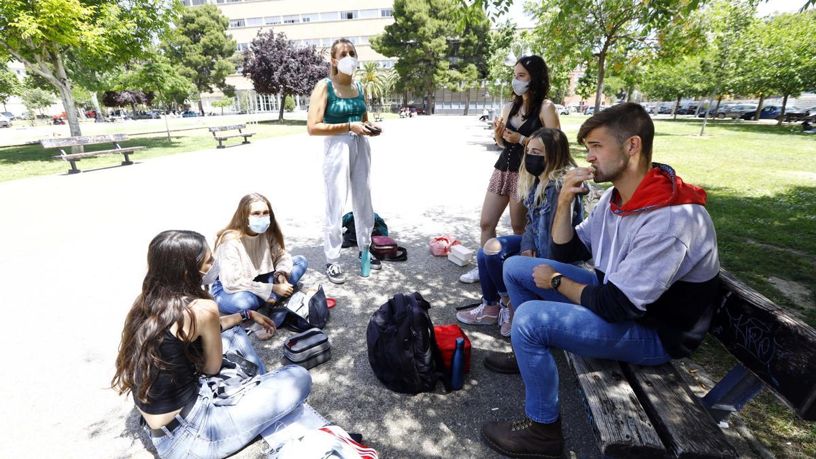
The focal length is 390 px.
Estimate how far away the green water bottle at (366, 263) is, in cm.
440.2
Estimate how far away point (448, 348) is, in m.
2.848
